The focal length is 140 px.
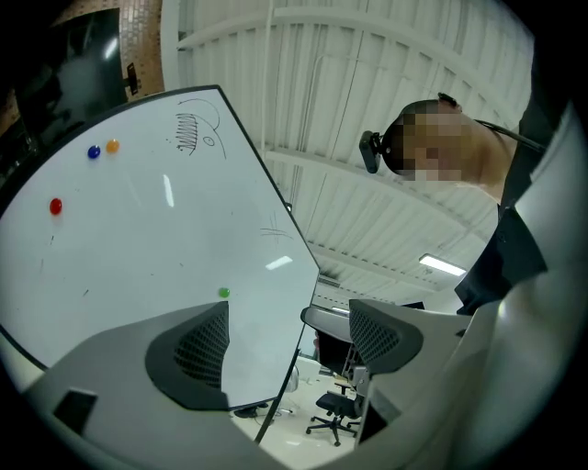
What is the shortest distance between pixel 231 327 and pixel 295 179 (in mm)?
1813

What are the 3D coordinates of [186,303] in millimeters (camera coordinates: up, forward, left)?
(-168, 264, 259)

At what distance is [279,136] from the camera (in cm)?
142.9

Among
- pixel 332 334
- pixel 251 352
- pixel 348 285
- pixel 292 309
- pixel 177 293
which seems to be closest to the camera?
pixel 332 334

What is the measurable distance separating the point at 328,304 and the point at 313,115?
5312 mm

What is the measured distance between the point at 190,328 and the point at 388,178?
189.7 cm

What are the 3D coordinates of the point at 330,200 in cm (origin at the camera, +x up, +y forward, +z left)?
(48.2, 191.6, -52.6)

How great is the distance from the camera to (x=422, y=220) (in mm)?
1556

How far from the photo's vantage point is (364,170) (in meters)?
1.414

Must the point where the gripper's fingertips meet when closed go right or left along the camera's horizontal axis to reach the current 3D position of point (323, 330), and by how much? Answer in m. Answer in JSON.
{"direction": "right", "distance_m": 0.030}

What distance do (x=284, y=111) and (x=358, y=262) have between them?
110.63 inches

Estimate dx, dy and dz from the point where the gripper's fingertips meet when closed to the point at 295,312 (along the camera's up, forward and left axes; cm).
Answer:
(-37.4, 58.3, -0.2)

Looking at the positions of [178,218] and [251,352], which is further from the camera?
[251,352]

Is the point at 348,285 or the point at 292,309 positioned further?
the point at 348,285

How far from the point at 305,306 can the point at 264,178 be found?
74.4 cm

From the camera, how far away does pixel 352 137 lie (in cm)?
121.6

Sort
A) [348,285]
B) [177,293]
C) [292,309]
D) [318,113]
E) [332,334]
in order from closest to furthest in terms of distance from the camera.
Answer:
[332,334] < [177,293] < [292,309] < [318,113] < [348,285]

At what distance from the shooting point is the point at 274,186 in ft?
1.942

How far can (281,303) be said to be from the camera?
0.595m

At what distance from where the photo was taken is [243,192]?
0.443m

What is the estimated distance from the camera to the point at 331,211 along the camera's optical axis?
206.3 cm

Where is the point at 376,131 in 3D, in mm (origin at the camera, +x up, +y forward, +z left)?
(1038, 1087, -835)

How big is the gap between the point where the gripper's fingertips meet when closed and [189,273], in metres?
0.315

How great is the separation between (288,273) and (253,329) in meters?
0.298

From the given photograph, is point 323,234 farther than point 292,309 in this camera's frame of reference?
Yes

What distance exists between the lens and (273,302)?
1.791 ft

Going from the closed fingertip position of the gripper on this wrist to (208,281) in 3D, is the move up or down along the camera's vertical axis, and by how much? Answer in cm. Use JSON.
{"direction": "down", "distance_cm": 7.2}
